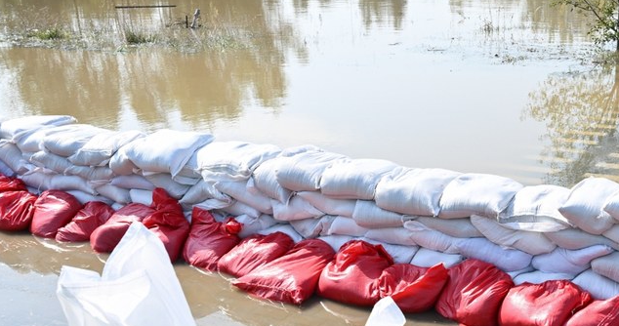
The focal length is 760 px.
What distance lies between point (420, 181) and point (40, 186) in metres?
3.09

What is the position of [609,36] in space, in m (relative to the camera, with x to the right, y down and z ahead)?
(4.76, -2.02, 11.46)

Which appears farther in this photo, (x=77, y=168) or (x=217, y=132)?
(x=217, y=132)

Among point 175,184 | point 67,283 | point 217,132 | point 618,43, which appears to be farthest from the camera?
point 618,43

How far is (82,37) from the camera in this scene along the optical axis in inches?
637

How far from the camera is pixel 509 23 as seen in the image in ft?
48.5

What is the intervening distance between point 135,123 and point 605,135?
17.0 ft

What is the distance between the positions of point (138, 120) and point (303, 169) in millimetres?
5021

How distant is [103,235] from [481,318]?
2.56 metres

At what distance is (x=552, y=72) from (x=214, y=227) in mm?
6925

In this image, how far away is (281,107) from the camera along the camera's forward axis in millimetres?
9283

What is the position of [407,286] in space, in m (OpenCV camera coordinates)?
(0.50, 0.63, 3.83)

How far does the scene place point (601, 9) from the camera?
11.7 metres

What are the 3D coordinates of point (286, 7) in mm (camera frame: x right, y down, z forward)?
(-563, -4055, 19995)

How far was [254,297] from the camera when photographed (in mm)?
4268

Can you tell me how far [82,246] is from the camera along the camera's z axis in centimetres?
525

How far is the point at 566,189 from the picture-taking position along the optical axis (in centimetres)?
373

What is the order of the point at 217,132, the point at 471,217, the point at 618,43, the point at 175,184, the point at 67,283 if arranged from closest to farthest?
the point at 67,283
the point at 471,217
the point at 175,184
the point at 217,132
the point at 618,43

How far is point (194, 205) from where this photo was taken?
200 inches

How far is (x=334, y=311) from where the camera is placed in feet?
13.1

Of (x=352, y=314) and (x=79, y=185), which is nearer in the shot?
(x=352, y=314)

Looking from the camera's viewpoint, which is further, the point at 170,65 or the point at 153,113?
the point at 170,65

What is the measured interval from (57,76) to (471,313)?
10.1m
